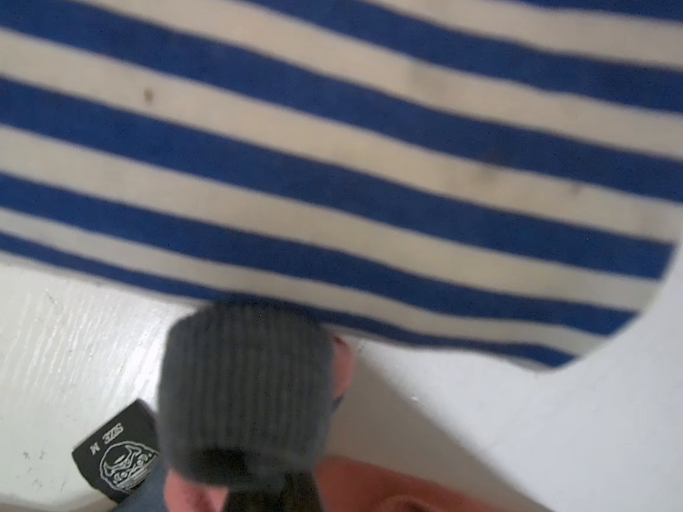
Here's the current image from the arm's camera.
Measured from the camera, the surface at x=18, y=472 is fifteen centimetres away.
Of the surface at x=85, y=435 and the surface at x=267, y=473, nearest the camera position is the surface at x=267, y=473.
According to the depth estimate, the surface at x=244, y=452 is seven centimetres from the camera.
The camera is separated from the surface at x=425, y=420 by fifteen centimetres.
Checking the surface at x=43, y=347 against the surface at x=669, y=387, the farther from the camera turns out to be the surface at x=669, y=387.
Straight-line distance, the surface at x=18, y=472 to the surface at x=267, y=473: fifteen centimetres.
